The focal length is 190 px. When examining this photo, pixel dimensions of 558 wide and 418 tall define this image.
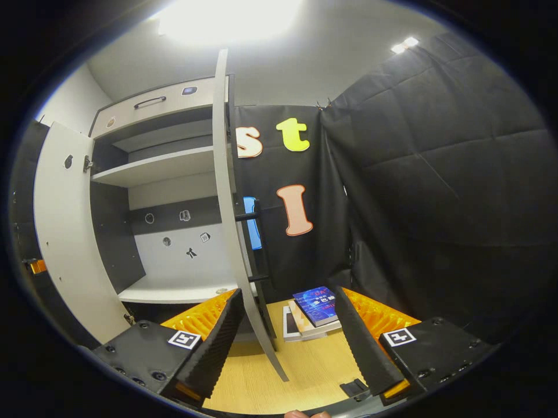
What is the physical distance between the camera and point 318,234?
1106 millimetres

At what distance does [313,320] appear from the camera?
566 mm

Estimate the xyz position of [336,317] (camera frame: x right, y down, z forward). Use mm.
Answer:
(214, 474, 578)

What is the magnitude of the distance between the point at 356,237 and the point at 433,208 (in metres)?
0.597

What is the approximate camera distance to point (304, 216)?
3.500 ft

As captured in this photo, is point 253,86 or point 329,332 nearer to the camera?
point 329,332

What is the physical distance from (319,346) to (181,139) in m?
1.047

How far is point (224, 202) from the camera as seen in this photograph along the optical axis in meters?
0.198

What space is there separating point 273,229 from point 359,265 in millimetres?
575

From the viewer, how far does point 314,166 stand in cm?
109.6

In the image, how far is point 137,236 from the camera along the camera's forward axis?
1.960 ft

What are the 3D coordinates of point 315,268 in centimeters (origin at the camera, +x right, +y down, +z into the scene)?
(22.7, 42.1, 109.2)

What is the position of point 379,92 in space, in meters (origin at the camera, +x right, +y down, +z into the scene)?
(0.427, -0.586, 0.576)

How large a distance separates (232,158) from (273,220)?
25.04 inches

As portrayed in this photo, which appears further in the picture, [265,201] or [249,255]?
[265,201]

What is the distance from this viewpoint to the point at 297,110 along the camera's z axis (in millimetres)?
1083

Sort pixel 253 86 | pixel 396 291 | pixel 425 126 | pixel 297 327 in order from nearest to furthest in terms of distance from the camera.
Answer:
pixel 425 126
pixel 297 327
pixel 396 291
pixel 253 86

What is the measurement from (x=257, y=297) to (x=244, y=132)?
0.938 metres

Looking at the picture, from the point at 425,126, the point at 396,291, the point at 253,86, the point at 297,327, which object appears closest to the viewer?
the point at 425,126

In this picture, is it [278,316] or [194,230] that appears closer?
[194,230]

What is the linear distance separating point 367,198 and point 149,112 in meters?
1.010

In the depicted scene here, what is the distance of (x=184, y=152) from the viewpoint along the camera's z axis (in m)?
0.398

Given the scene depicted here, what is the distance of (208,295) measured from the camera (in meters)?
0.480
